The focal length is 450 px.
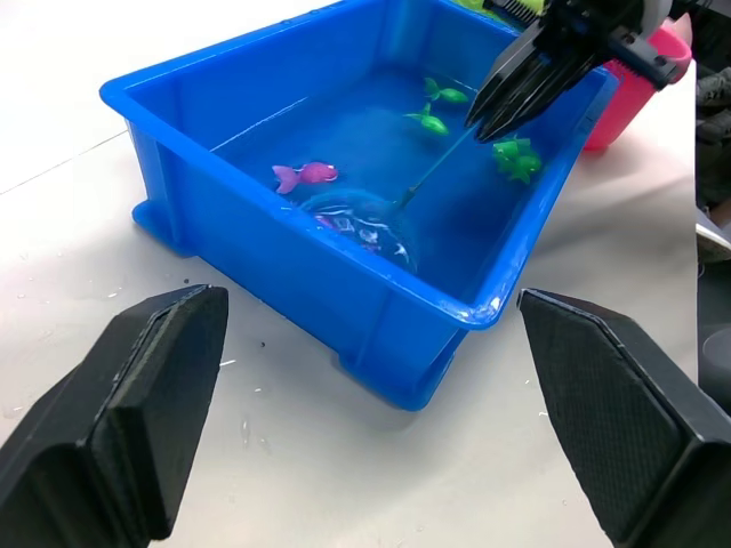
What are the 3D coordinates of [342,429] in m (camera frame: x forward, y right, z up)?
(0.206, -0.010, -0.072)

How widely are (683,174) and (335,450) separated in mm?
449

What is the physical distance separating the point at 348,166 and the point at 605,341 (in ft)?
0.83

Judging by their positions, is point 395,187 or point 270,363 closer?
point 270,363

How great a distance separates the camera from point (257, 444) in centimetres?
19.5

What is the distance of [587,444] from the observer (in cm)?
7.1

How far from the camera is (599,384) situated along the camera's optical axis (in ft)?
0.23

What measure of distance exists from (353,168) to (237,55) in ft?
0.33

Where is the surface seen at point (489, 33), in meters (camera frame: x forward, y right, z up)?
(0.347, 0.099, 0.188)

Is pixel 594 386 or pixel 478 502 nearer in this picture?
pixel 594 386

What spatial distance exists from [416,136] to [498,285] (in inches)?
8.18

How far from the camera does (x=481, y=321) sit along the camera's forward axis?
0.513 feet

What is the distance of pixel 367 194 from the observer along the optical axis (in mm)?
284

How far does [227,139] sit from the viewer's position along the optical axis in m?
0.26

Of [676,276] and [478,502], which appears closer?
[478,502]

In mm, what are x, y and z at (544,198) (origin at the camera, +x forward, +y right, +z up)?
(213, 87, 36)

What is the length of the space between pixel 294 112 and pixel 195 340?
25.2 cm

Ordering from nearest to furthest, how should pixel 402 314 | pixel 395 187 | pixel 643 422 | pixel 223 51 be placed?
pixel 643 422, pixel 402 314, pixel 223 51, pixel 395 187

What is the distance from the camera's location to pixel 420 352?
184mm

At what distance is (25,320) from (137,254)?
6.0 centimetres

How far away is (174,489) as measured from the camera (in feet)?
0.22

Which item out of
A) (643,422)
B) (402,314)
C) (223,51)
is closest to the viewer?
(643,422)

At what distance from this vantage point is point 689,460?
2.14 inches
